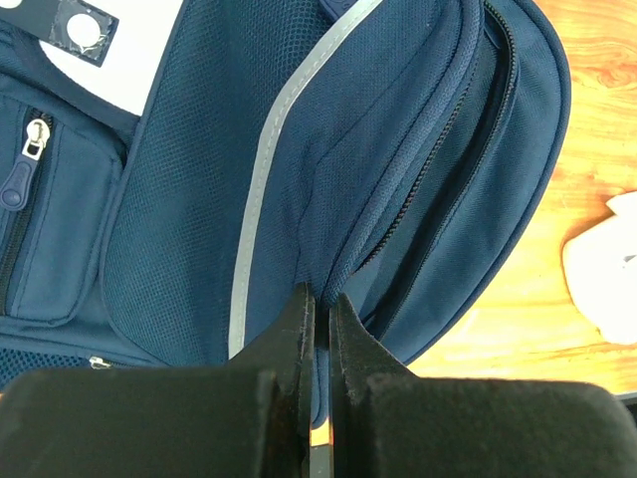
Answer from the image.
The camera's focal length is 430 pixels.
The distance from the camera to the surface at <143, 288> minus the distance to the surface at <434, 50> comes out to 10.8 cm.
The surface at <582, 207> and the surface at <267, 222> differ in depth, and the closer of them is the surface at <267, 222>.
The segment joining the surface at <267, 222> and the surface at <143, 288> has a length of 11.6 cm.
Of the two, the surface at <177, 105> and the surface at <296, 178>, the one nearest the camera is the surface at <296, 178>.
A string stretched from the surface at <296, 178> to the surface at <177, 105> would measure 11.0 cm.
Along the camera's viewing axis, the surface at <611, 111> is 43.8 cm out.
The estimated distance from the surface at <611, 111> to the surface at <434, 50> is 42.6 cm.
